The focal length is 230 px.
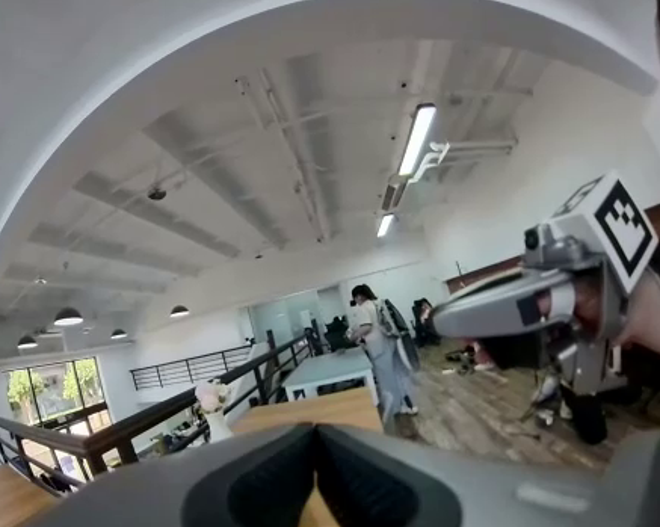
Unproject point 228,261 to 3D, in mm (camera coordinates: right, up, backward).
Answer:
(-2854, 110, -6143)

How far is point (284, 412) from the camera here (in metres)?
1.107

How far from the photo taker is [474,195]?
3.915m

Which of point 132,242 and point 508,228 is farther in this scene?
point 132,242

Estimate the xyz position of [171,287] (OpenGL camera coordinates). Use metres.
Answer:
(-4.741, -0.567, -5.907)

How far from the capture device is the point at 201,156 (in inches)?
107.81

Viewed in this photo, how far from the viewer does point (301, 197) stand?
406.9 centimetres

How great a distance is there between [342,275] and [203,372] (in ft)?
16.140

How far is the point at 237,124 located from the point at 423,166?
2.342m

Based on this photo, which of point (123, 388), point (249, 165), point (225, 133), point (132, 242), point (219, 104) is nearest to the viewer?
point (219, 104)

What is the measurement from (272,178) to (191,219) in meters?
1.941

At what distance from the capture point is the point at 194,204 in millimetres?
3735

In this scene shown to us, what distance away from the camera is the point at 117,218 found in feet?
9.875

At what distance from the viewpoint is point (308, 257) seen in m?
6.240

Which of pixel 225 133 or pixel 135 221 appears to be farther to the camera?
pixel 135 221

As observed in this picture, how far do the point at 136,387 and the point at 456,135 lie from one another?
10.362 meters

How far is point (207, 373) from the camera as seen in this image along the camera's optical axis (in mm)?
5509

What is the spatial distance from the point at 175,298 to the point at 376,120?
6607mm

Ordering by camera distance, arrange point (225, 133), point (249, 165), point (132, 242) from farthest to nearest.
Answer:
point (132, 242), point (249, 165), point (225, 133)

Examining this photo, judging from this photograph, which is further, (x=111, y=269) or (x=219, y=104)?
(x=111, y=269)

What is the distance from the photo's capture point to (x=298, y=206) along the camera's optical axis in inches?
185.76

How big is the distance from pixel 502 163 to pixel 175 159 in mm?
4463

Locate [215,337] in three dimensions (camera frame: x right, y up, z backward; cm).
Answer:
(-326.0, -202.4, -572.5)
